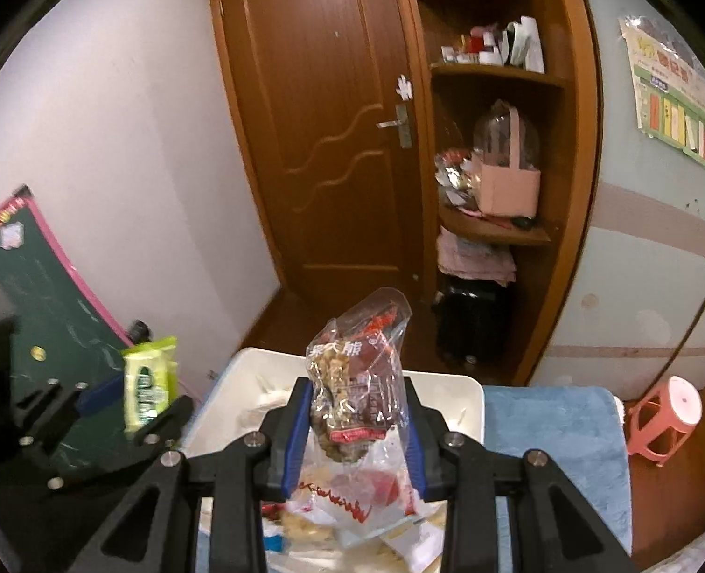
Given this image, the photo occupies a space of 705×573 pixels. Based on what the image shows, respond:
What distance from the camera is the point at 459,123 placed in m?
0.950

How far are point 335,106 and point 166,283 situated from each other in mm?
988

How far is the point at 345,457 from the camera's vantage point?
0.094 m

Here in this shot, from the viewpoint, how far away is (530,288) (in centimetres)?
74.7

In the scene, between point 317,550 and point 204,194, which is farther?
point 204,194

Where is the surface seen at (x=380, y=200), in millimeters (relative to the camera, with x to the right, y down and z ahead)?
(131, -398, 1279)

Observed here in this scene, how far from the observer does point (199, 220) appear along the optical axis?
1.057 metres

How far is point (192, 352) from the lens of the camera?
103.5 centimetres

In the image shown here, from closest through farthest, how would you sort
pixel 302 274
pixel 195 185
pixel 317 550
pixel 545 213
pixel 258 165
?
1. pixel 317 550
2. pixel 545 213
3. pixel 195 185
4. pixel 258 165
5. pixel 302 274

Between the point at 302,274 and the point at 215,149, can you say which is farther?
the point at 302,274

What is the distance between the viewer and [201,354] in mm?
1085

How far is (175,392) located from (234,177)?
1.331 metres

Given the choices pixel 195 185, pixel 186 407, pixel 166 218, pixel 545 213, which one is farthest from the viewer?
pixel 195 185

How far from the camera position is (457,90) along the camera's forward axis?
34.13 inches

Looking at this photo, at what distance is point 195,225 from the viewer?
1.038 m

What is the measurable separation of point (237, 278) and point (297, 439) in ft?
4.500

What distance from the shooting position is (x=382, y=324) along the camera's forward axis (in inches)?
5.04

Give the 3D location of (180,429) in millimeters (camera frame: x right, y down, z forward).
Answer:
(-97, 78, 124)

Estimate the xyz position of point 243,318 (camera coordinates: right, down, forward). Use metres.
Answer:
(-0.557, 0.157, 1.384)

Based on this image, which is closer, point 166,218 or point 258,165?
point 166,218

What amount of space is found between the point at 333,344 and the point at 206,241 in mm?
1194

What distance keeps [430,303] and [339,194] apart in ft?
2.403

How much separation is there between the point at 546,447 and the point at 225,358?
1.315 meters
